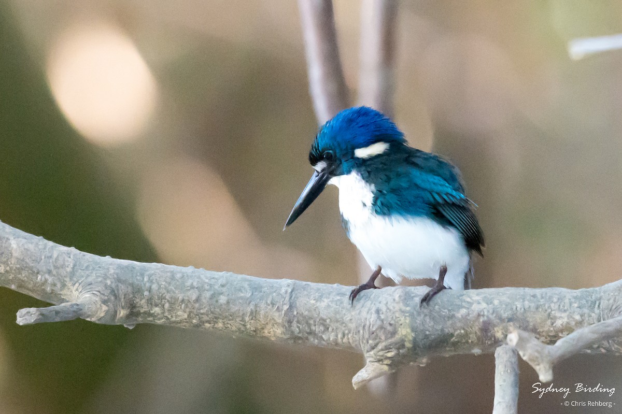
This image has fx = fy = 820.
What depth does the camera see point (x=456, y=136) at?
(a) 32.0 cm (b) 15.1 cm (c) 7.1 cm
a

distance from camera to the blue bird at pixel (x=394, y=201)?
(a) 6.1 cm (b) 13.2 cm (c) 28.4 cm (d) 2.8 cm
c

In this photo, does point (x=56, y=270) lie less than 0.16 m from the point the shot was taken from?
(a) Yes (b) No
b

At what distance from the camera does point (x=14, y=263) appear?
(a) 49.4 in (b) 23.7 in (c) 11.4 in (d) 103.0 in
c

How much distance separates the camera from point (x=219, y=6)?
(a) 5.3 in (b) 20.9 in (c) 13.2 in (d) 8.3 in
c

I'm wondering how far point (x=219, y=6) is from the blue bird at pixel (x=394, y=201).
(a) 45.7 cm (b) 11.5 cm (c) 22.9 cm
b

